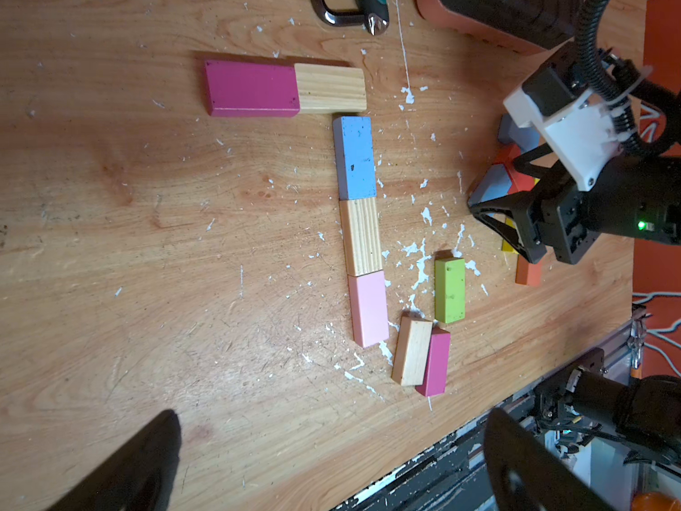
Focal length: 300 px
The point at [504, 265]: how much farther than the point at [633, 182]?
(a) 5.8 inches
(b) 3.9 inches
Answer:
(a)
How far into the scene is the point at [17, 258], counting from the camera?
(a) 3.1 inches
(b) 24.8 inches
(c) 6.2 inches
(d) 12.4 inches
Answer:
(c)
Distance from camera to the point at [42, 402]: does it exceed 12 inches?
(a) Yes
(b) No
Answer:
(b)
